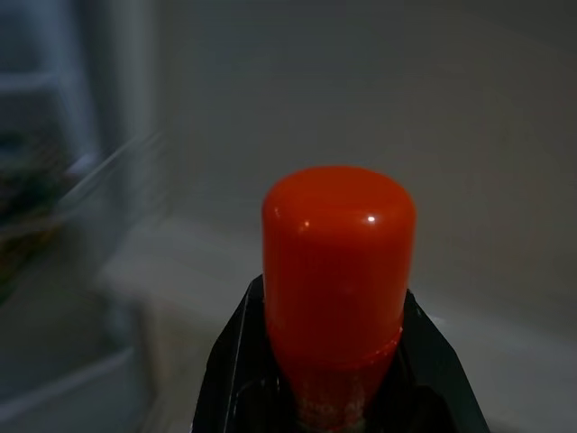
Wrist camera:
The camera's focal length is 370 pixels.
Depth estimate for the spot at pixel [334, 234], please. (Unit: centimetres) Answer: 6
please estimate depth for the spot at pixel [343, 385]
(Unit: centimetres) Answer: 6
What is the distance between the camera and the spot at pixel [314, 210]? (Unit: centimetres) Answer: 6
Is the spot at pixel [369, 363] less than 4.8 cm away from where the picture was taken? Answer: No
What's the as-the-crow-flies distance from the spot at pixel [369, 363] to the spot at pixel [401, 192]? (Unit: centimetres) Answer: 3
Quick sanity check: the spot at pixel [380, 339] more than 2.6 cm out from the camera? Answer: Yes
